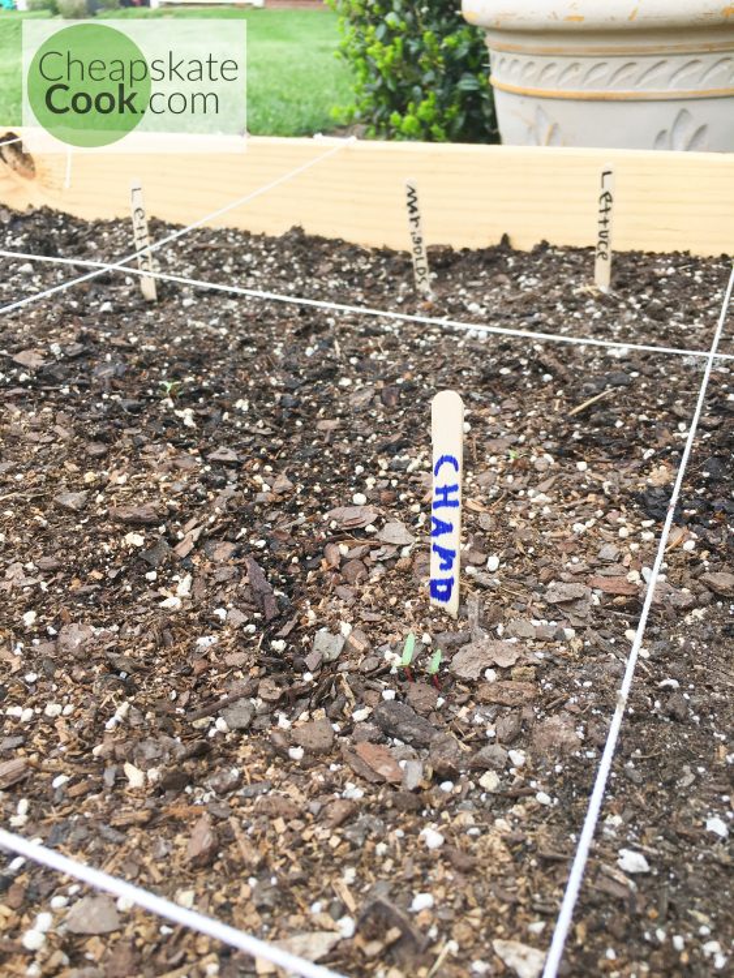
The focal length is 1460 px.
Operator: Teleop here, how wide is the wooden popsicle stick marker at (446, 500) so I can set the jaws?
Robot: 1.0 cm.
Operator: The wooden popsicle stick marker at (446, 500) is how far from the camera?
A) 54.9 cm B) 94.0 cm C) 160.9 cm D) 32.0 cm
Robot: A
